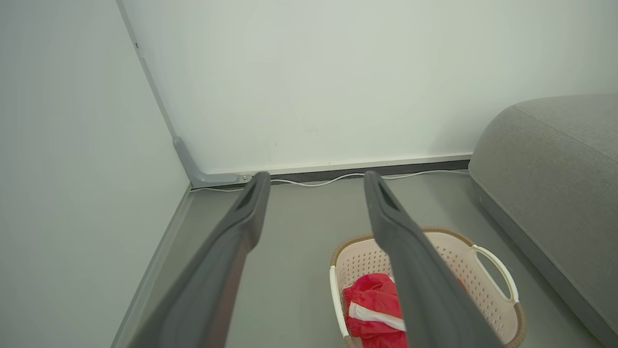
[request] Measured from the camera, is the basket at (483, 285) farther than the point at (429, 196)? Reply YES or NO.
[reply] NO
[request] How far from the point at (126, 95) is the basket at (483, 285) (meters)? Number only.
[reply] 0.754
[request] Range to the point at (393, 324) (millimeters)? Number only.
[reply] 320
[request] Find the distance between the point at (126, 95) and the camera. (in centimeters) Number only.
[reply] 46.5
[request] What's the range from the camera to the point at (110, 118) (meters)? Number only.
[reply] 0.419
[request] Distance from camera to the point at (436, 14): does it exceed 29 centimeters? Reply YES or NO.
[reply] YES
